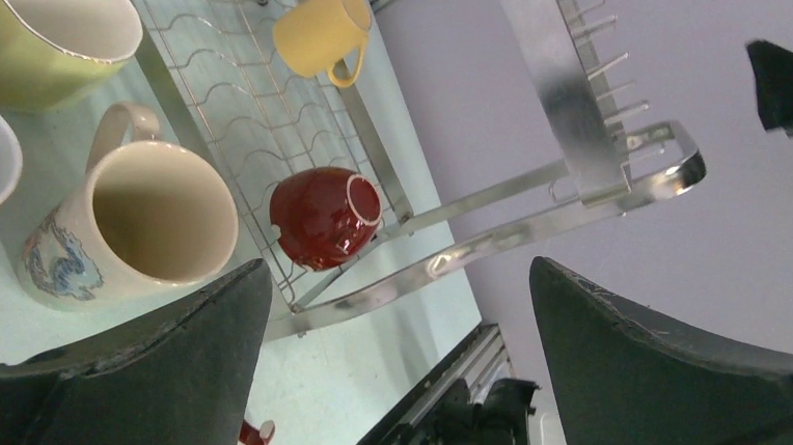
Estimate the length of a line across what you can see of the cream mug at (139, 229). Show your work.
Actual size ~ 12.0 cm
Opposite edges: (93, 306), (188, 150)
Size in the image = sqrt((188 - 93)**2 + (306 - 150)**2) = 183 px
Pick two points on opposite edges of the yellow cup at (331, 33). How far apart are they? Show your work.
Actual size ~ 11.2 cm
Opposite edges: (277, 20), (367, 43)
Size in the image = sqrt((367 - 277)**2 + (43 - 20)**2) = 93 px
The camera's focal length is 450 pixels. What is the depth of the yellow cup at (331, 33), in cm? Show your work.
Distance from the camera = focal length * actual size / size in the image = 450 * 11.2 / 93 = 54.2 cm
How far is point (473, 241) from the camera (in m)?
0.36
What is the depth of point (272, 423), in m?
0.40
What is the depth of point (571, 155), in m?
0.28
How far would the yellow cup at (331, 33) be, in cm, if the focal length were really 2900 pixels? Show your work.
Distance from the camera = focal length * actual size / size in the image = 2900 * 11.2 / 93 = 349.2 cm
